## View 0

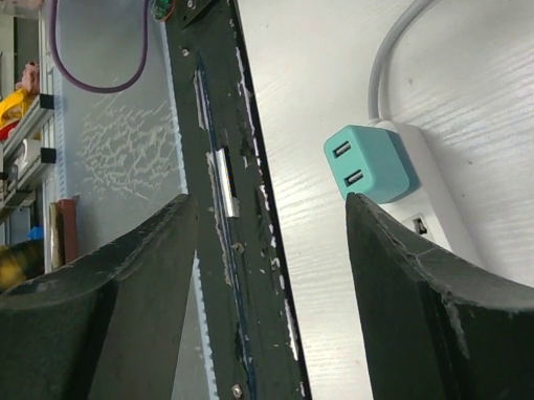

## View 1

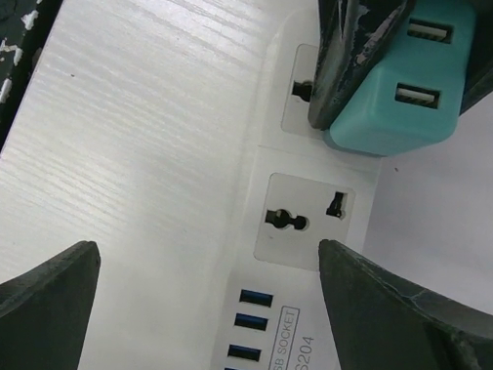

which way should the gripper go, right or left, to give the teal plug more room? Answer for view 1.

left

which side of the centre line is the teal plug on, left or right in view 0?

right

